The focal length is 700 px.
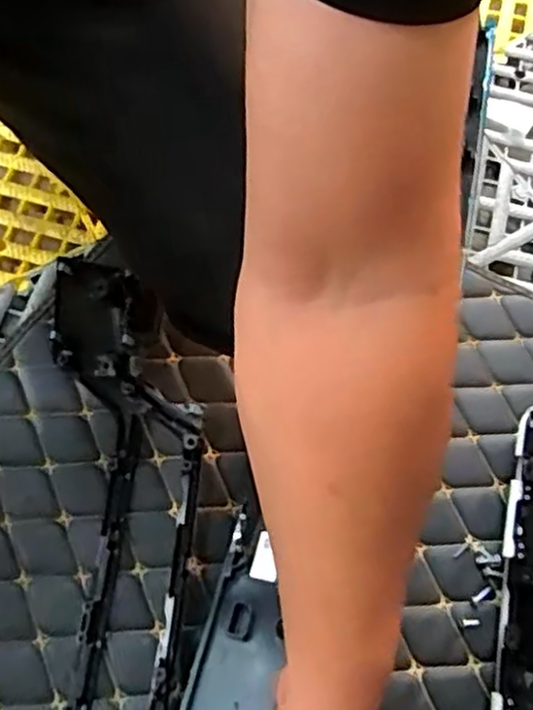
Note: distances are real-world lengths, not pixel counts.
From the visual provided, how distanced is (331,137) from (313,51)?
29mm

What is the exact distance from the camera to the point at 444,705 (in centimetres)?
56.5

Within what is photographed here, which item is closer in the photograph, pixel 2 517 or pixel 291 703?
pixel 291 703

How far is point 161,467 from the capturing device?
609 mm

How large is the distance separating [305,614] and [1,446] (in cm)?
35.9

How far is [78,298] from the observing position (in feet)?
1.98

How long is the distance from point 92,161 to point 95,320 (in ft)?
0.75

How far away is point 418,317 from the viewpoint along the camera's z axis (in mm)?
286

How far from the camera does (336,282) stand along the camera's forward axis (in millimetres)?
280

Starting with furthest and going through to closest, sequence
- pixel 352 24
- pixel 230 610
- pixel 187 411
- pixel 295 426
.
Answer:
1. pixel 187 411
2. pixel 230 610
3. pixel 295 426
4. pixel 352 24

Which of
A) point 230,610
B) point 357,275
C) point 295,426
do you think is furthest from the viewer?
point 230,610

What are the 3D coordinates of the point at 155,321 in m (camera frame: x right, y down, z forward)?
(-0.087, -0.030, 0.570)

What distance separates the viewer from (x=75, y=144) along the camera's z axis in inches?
15.40

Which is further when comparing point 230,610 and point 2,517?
point 2,517

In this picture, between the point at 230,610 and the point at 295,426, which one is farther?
the point at 230,610

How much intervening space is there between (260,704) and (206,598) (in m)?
0.11

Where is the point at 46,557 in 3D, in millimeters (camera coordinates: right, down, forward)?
(-170, 153, 601)

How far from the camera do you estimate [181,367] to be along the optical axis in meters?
0.63

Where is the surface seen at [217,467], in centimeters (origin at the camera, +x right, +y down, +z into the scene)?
(-3.8, 8.8, 61.2)

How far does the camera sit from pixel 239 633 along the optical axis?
1.642 ft

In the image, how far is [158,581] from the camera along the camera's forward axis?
1.933 feet

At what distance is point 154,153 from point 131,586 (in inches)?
13.94
